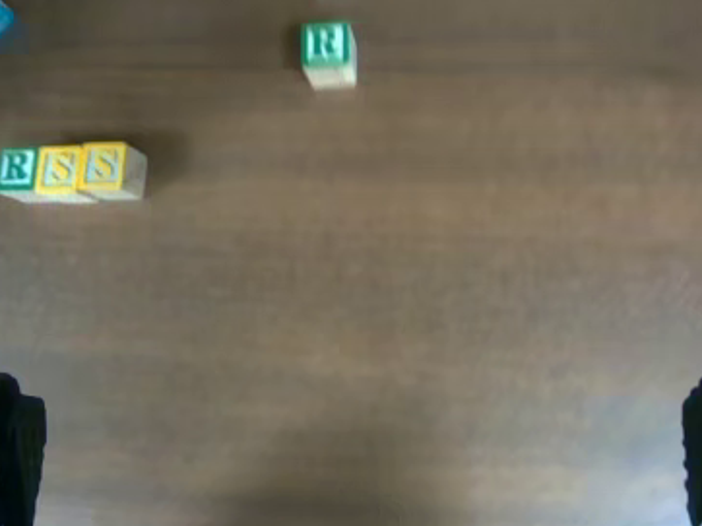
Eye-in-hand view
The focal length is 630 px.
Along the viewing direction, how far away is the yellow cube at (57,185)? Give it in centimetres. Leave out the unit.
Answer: 40.1
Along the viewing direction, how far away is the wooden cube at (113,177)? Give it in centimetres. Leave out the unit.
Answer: 39.6
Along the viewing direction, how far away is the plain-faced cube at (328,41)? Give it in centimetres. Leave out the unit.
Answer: 39.3
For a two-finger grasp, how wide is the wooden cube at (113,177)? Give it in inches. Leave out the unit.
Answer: 1.5
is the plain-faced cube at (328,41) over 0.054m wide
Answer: nope
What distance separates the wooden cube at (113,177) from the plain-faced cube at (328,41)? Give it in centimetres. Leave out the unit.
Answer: 16.0
